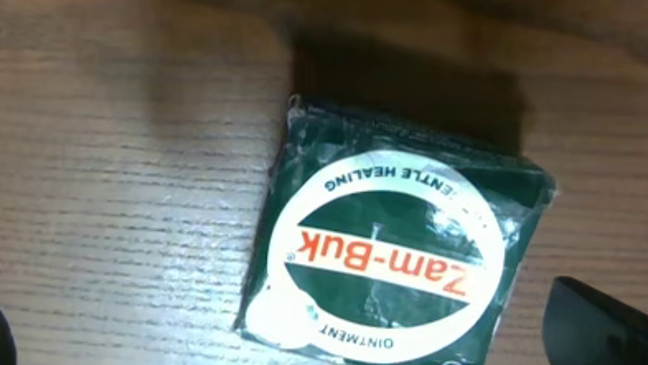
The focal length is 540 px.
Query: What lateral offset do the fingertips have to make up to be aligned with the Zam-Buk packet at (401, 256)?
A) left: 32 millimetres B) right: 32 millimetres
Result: B) right: 32 millimetres
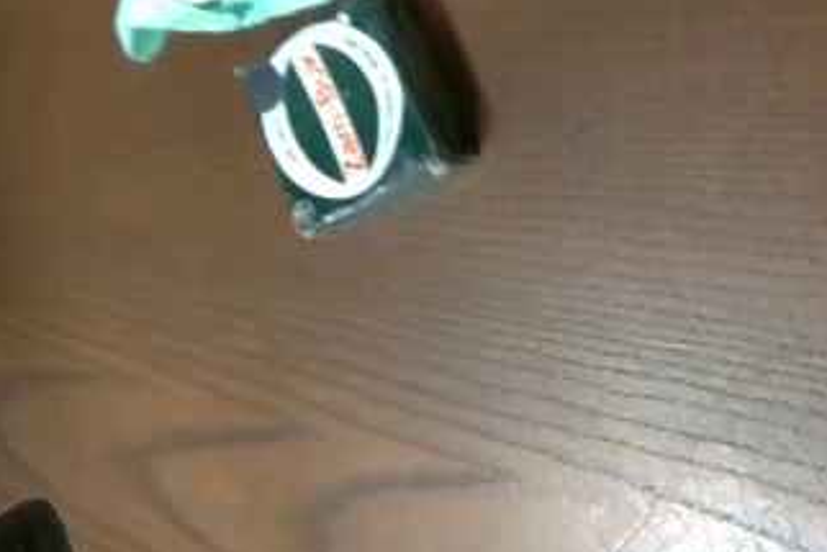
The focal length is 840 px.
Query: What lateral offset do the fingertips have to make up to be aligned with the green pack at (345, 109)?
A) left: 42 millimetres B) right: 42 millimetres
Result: A) left: 42 millimetres
